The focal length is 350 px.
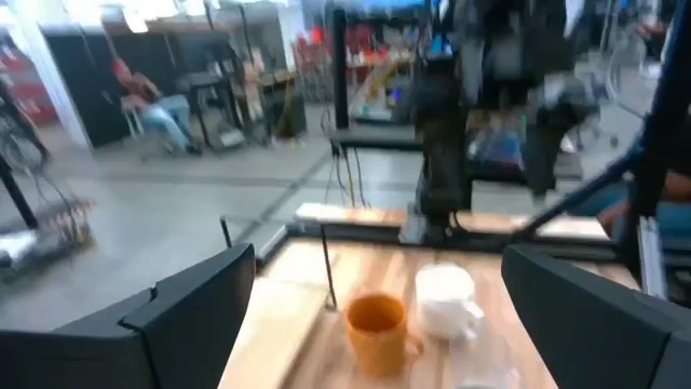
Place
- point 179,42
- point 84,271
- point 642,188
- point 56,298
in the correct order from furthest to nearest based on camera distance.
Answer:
point 179,42, point 84,271, point 56,298, point 642,188

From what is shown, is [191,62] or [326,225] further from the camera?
[191,62]

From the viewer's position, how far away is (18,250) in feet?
8.226

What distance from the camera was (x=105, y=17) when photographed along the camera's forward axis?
13.398ft

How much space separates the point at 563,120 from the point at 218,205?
3247mm

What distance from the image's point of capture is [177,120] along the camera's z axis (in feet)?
15.050

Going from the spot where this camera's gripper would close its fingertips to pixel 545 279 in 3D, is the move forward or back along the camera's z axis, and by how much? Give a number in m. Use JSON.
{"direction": "back", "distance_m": 0.023}

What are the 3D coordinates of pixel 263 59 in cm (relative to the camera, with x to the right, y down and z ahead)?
(-114.9, -187.1, 473.8)

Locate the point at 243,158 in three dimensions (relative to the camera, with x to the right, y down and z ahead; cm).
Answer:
(-134.0, -50.3, 446.2)

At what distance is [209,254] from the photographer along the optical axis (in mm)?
2499

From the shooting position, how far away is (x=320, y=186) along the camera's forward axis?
3.380m

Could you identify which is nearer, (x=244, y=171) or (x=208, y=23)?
(x=244, y=171)

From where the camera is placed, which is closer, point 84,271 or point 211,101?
point 84,271

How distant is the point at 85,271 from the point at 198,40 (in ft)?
10.552

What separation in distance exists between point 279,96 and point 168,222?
95.59 inches

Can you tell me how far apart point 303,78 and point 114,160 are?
2862 mm

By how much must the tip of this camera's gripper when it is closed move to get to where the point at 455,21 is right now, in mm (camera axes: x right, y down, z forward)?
(95, -193, 232)

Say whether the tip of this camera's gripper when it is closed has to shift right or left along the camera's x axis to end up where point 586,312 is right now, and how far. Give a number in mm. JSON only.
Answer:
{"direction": "right", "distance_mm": 41}

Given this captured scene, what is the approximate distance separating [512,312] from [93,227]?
3.569m

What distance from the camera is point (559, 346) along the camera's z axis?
0.082 m

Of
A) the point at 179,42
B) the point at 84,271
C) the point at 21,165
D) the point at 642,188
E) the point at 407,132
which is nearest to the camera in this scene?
the point at 642,188

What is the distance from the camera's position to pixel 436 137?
23.95 inches

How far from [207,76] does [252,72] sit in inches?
22.64

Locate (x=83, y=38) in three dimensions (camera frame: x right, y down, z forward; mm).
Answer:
(-3150, -1894, 4112)

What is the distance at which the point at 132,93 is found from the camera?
4.448 m

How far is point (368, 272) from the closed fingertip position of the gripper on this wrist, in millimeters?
642

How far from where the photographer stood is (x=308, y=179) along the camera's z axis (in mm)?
3582
